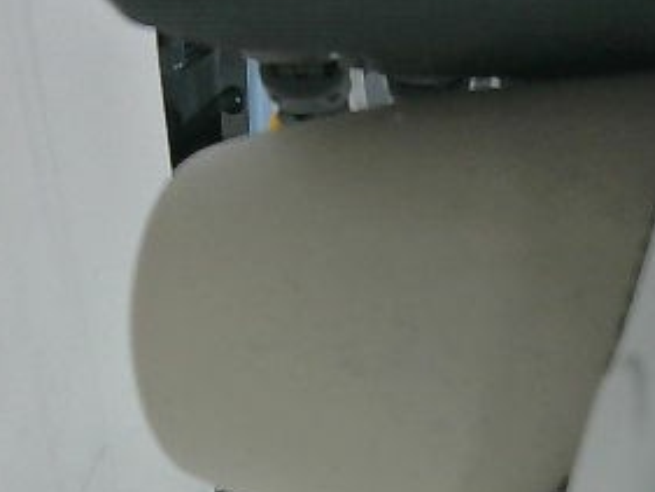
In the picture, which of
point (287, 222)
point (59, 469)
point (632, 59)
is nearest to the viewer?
point (632, 59)

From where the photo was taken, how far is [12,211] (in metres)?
0.455

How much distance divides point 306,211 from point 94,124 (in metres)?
0.410

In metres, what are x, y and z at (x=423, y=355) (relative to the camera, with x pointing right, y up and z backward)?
(0.010, -0.012, -0.113)

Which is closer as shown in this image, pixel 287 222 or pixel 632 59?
pixel 632 59

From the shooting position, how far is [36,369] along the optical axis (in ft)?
1.560

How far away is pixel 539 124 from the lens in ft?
0.379

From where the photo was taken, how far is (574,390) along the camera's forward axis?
4.17 inches

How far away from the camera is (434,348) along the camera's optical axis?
0.369 ft

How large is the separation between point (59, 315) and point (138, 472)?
0.392 feet

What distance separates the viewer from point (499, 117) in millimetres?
118

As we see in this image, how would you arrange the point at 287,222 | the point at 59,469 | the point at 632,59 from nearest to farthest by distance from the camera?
1. the point at 632,59
2. the point at 287,222
3. the point at 59,469

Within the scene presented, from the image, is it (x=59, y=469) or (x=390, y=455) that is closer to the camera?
(x=390, y=455)

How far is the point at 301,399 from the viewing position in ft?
0.396

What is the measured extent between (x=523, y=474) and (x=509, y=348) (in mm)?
13

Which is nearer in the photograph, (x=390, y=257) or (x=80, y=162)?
(x=390, y=257)

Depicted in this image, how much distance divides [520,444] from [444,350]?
1.3 cm

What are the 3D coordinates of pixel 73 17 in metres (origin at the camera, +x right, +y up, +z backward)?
(-0.111, 0.099, -0.497)

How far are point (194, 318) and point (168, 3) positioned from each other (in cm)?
4.2

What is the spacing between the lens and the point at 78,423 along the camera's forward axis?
51.2 centimetres

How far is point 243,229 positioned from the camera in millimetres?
129

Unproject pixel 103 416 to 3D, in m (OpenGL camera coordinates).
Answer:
(-0.109, -0.084, -0.534)
